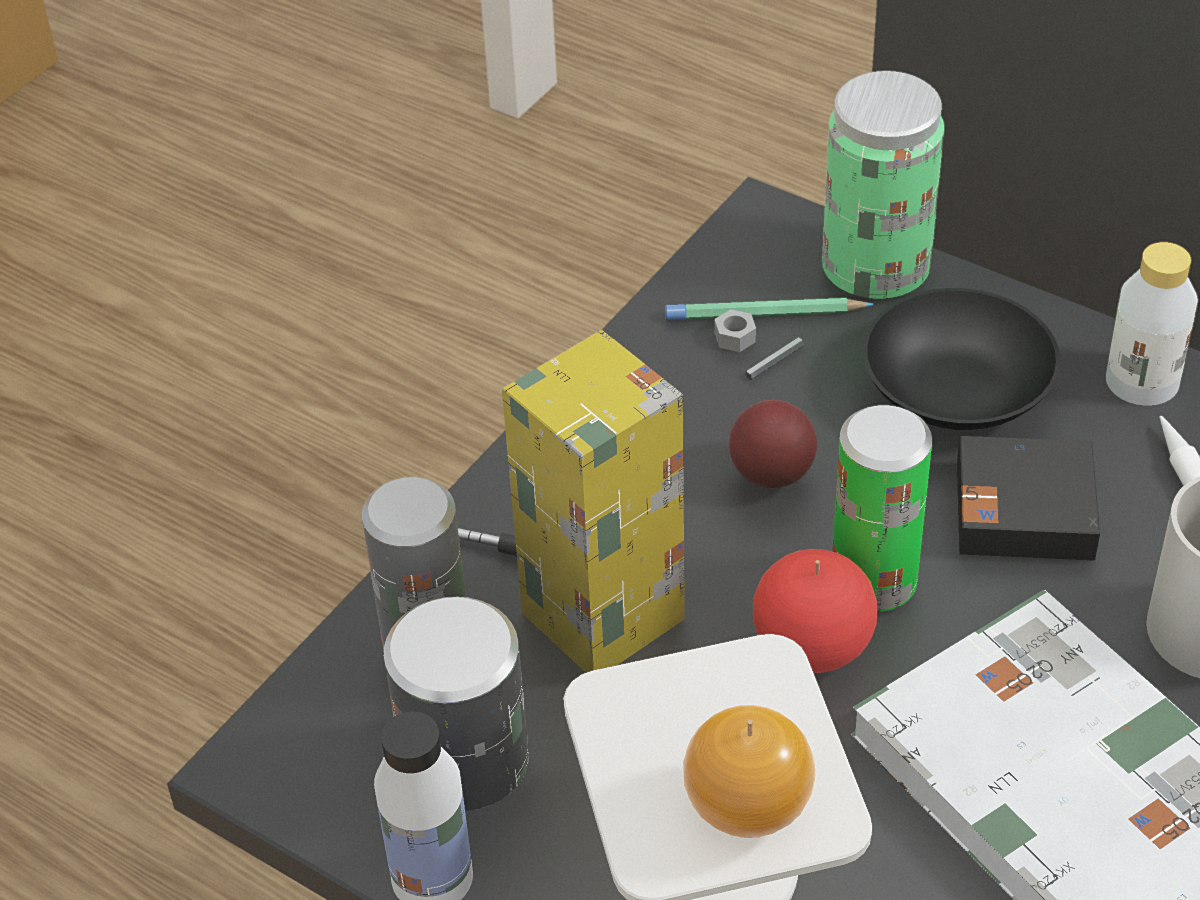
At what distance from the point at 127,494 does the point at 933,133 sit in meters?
1.364

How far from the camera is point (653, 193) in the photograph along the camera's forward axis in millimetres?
2916

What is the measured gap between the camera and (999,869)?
122.3 cm

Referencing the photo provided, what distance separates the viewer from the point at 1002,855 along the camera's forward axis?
121.1cm

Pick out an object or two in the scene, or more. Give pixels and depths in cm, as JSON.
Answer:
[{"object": "can", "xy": [883, 499], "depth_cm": 128.8}]

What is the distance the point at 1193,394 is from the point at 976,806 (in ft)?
1.291

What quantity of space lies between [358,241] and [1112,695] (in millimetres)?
1746

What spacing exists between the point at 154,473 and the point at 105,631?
23.7 centimetres

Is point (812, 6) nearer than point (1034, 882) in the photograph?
No

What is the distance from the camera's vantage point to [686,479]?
1449 millimetres

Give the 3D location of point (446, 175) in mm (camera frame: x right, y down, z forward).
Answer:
(-204, -364, 2956)

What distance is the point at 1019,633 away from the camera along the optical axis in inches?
51.86

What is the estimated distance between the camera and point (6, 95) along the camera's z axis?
3096mm

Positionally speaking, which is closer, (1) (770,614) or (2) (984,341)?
(1) (770,614)

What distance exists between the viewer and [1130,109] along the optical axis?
1.694 meters

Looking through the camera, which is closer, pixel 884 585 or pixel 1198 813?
pixel 1198 813

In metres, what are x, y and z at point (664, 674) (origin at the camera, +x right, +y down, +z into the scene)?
(0.035, 0.122, 1.209)

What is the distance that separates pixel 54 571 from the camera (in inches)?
98.14
